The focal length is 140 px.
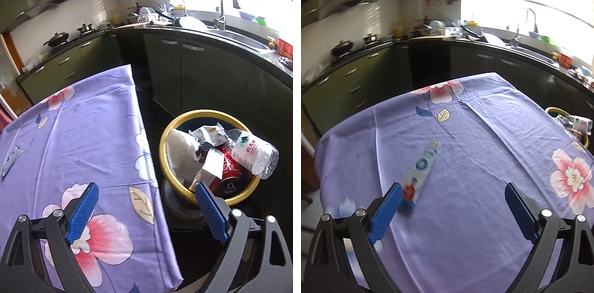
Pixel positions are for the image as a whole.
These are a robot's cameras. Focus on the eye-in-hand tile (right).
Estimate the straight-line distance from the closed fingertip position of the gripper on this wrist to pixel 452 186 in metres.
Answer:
0.088

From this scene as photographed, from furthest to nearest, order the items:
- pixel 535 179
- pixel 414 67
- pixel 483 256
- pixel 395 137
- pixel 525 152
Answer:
pixel 414 67
pixel 395 137
pixel 525 152
pixel 535 179
pixel 483 256

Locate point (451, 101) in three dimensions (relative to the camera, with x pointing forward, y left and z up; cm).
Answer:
(36.8, -0.9, 12.3)

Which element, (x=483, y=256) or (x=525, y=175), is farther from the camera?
(x=525, y=175)

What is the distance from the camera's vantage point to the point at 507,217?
0.175 meters

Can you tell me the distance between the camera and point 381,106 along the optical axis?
0.330 meters

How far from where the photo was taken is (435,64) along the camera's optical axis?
112.9 cm

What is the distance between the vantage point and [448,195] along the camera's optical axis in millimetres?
204

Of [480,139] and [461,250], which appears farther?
[480,139]

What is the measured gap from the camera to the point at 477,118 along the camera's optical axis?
0.321 metres

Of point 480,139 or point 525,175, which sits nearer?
point 525,175

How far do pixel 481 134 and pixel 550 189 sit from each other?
0.182 m

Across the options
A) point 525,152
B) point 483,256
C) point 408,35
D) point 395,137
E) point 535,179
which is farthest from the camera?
point 408,35

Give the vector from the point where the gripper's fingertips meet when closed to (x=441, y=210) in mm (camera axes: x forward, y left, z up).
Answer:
(59, 14, -57)

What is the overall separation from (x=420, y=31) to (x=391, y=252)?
1.861 metres

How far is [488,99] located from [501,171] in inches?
9.23

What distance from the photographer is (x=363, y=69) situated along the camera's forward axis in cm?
118.7

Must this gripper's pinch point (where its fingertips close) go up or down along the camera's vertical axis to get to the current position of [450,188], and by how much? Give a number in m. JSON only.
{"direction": "down", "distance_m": 0.030}

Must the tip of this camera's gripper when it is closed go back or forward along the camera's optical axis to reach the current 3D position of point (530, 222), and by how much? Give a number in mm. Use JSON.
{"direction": "back", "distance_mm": 67}

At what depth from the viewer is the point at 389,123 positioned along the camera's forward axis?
314mm

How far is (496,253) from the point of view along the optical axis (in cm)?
14.0

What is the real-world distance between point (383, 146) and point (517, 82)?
865 millimetres

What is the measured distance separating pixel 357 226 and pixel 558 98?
0.962m

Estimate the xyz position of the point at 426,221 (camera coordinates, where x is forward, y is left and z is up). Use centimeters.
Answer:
(17.7, 3.1, -10.7)

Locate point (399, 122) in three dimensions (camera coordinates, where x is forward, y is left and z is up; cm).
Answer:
(31.8, 11.8, 5.9)

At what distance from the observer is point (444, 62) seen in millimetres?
1042

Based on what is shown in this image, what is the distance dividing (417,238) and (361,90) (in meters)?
1.703
